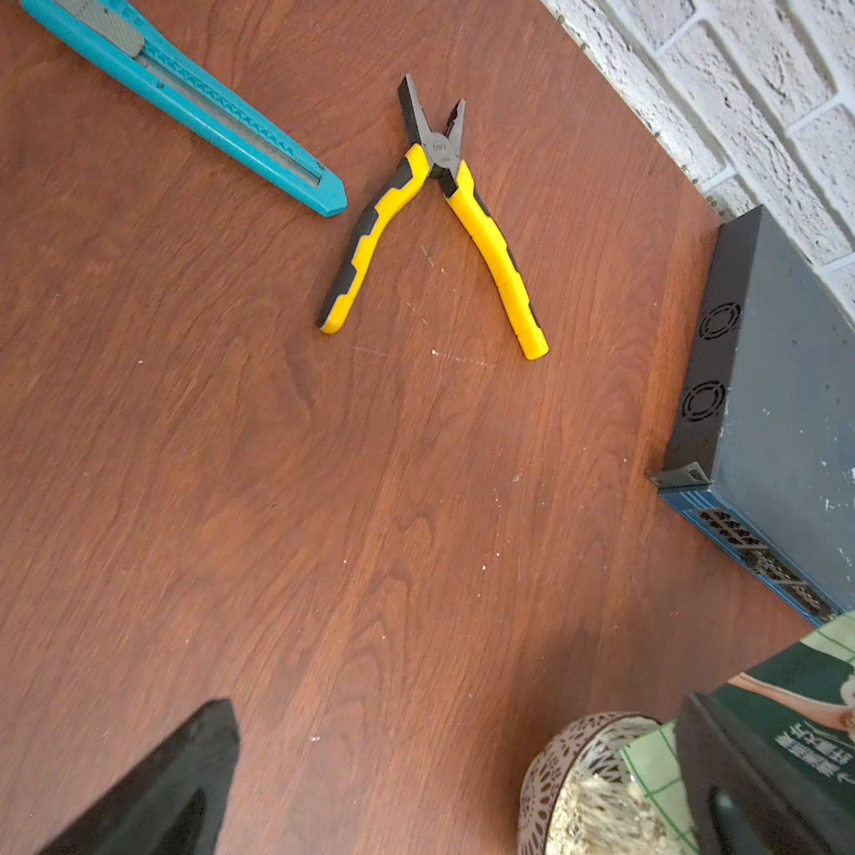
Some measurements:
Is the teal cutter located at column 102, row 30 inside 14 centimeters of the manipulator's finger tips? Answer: no
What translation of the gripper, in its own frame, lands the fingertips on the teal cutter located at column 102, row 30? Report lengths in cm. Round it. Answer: 15 centimeters left, 14 centimeters up and 20 centimeters forward
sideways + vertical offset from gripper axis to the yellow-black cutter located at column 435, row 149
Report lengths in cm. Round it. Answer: 1 centimeter to the left, then 10 centimeters up
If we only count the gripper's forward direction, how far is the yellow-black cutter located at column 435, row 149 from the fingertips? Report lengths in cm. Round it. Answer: about 27 centimeters
